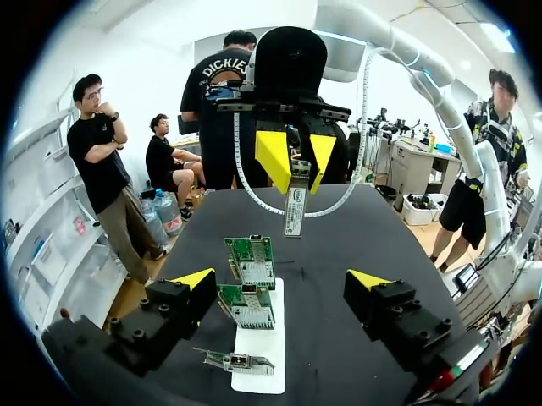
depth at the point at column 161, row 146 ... 61 in.
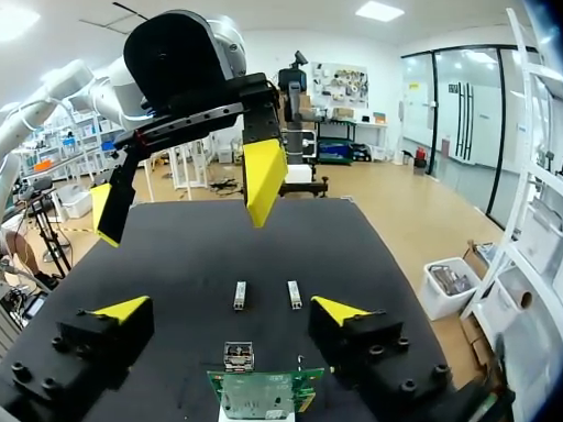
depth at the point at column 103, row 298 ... 11 in.
